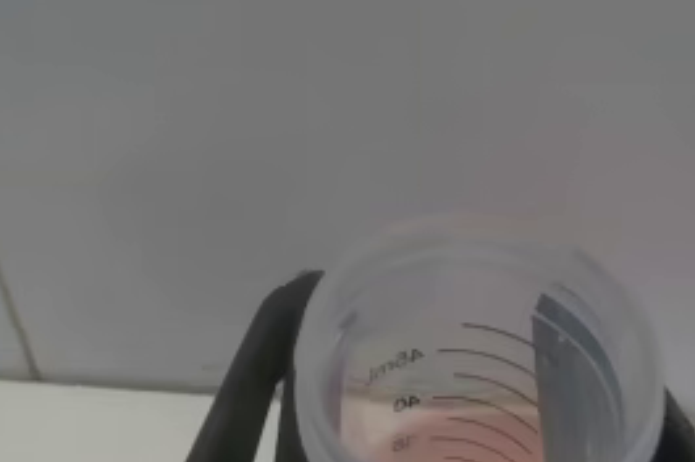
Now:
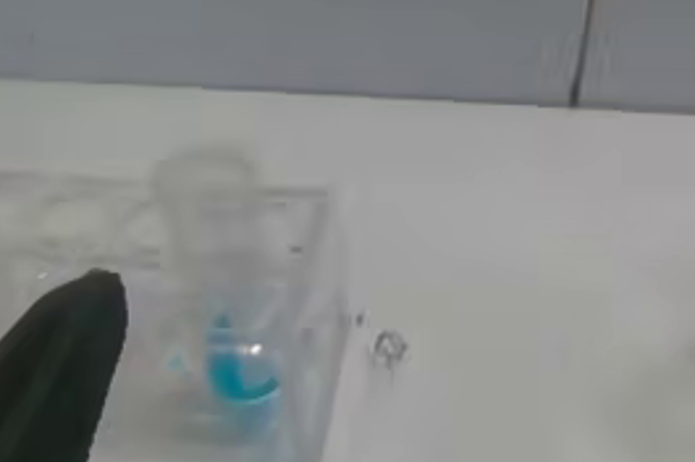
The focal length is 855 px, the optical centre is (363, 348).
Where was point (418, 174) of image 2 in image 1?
out of view
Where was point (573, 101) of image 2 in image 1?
[21, 369]
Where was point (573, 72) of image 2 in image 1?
[7, 342]
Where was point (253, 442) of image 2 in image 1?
out of view
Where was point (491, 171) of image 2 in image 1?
out of view
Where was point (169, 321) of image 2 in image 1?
out of view
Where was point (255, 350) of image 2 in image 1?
out of view
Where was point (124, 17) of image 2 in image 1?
out of view
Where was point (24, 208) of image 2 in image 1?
out of view
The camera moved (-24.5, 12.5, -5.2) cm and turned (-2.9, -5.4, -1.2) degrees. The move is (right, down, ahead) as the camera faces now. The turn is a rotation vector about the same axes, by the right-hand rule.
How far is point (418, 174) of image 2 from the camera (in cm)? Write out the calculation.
Same point in image 1: out of view, so can't triangulate
Depth ≈ 44.8 cm
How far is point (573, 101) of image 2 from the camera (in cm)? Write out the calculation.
Same point in image 1: (21, 369)
Lens distortion: small
Corrected for the turn = (21, 369) rotated by (2.9, 5.4, 1.2) degrees = (111, 320)
Disparity in x = 111 - 573 = -462 px
Pixels from centre = 111 - 363 = -252 px
Depth = (focal length × move right - pixels from centre × move ahead) / disparity = (855 × (-24.5) - (-252) × (-5.2)) / (-462) = (-20947.5 - 1310.4) / (-462) = -22257.9 / (-462) = 48.2 cm
